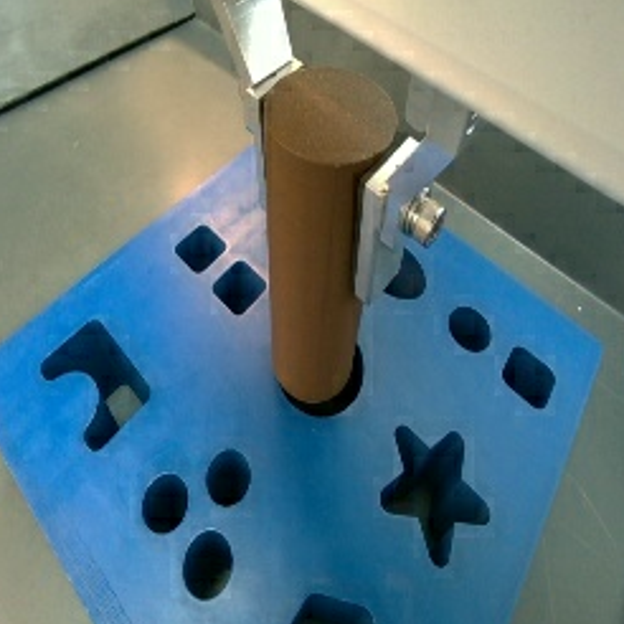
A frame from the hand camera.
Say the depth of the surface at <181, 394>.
approx. 184 mm
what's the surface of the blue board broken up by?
cut-out holes
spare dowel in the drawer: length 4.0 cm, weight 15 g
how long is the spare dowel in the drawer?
the spare dowel is 4.0 cm long.
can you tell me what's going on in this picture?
a metal gripper is holding a brown cylinder over a round hole in a blue board that has other cut-out shapes in it.
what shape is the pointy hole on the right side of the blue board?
a five-pointed star
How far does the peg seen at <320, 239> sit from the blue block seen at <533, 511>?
approx. 132 mm
